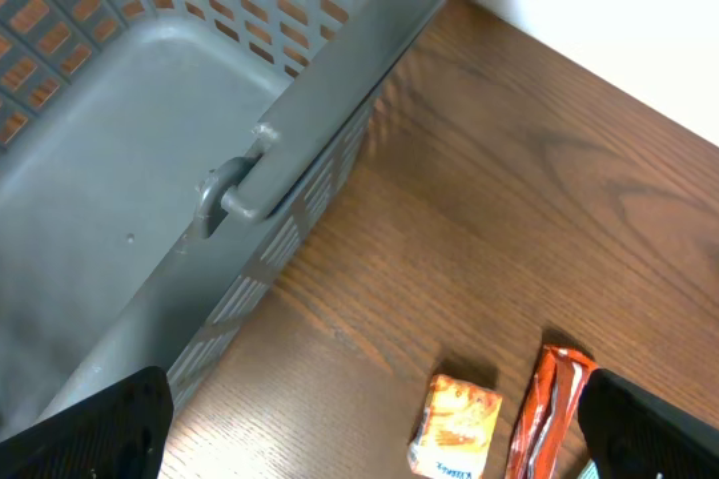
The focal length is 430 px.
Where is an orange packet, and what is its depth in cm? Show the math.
Location: (450, 446)
Endpoints: (422, 422), (489, 441)
Span in pixels = sqrt((489 - 422)^2 + (441 - 422)^2) = 70 px
Real span ≈ 5.2 cm
Depth = focal length * real span / span in pixels = 430 * 5.2 / 70 = 31.9 cm
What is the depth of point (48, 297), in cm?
30.8
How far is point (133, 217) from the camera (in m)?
0.325
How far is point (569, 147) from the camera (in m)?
0.409
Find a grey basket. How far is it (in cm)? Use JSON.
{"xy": [148, 160], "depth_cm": 33.4}
